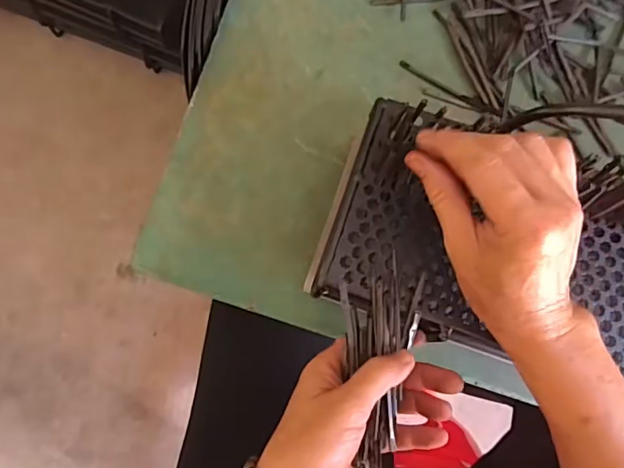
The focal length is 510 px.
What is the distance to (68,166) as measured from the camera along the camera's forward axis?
1.03 meters

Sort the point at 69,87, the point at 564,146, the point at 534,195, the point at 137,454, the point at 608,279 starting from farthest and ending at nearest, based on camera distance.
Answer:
1. the point at 69,87
2. the point at 137,454
3. the point at 608,279
4. the point at 564,146
5. the point at 534,195

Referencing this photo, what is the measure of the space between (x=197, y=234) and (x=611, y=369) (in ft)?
0.98

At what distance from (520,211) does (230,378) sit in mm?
342

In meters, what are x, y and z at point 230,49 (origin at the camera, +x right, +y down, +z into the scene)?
(-0.070, -0.157, 0.447)

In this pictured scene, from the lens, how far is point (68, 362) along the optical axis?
95.8cm

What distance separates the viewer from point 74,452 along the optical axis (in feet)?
3.02

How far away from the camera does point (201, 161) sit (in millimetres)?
423

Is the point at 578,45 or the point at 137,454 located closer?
the point at 578,45

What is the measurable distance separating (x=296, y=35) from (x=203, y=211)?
17.5 cm

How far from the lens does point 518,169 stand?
0.26 metres

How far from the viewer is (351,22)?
1.508ft

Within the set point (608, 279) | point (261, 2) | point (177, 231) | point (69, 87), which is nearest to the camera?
point (608, 279)

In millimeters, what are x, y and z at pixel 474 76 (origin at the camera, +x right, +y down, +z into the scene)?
(139, -135, 450)

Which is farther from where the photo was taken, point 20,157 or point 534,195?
point 20,157

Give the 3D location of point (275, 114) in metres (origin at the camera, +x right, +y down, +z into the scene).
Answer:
(-0.031, -0.100, 0.436)

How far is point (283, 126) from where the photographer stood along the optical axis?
1.421ft

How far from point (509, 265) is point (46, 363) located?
971mm

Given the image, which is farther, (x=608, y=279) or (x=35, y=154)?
(x=35, y=154)

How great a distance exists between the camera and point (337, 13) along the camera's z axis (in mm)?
460

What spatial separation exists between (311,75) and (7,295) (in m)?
0.85

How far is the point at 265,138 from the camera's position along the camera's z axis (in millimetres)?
430

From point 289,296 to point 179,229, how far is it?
10.4 cm
